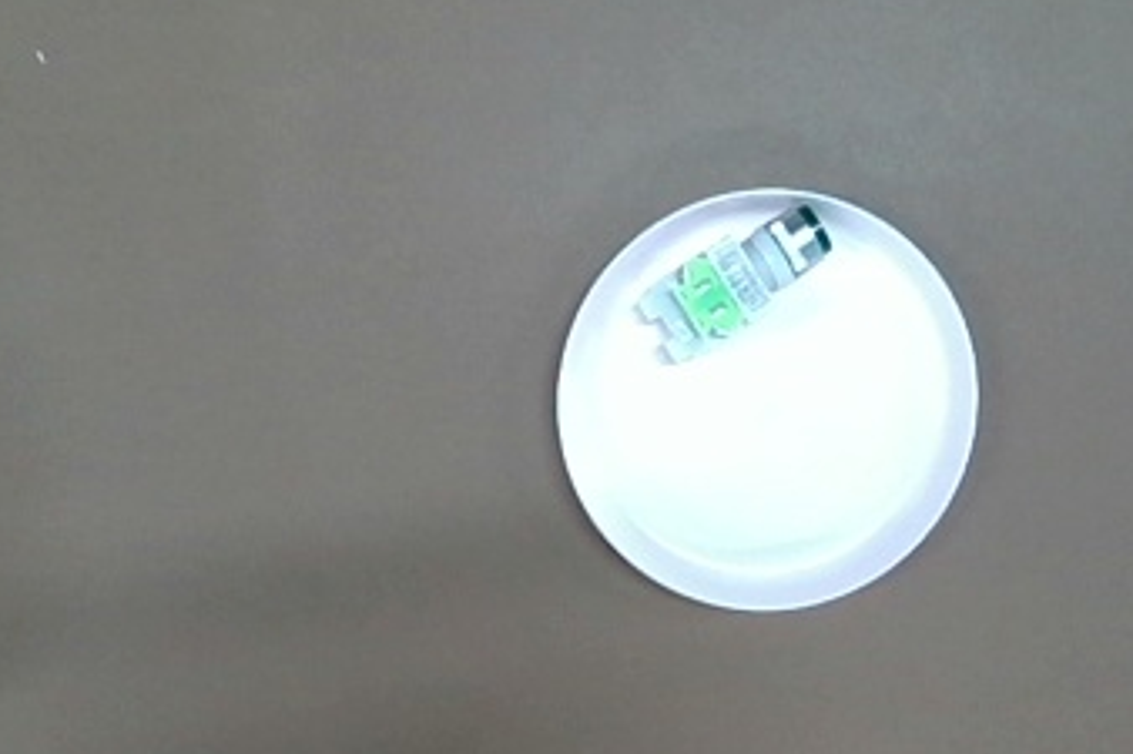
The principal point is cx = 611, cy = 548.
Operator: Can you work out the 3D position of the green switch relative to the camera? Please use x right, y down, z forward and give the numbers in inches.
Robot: (2.0, -4.4, 21.9)
